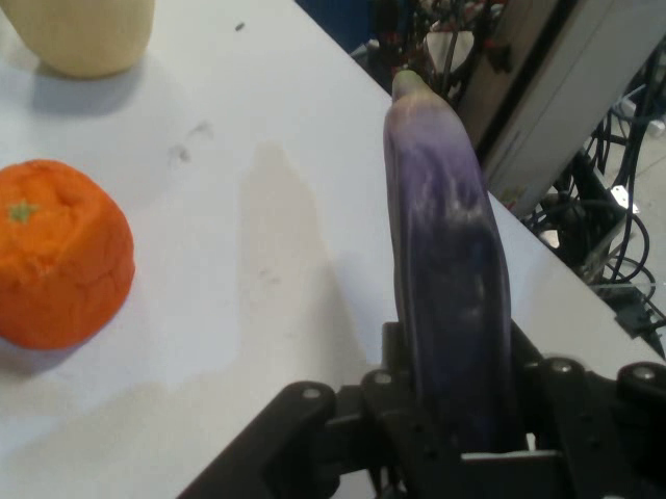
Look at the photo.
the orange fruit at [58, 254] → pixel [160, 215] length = 7.7 centimetres
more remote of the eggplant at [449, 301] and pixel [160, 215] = pixel [160, 215]
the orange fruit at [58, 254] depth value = 21.1 centimetres
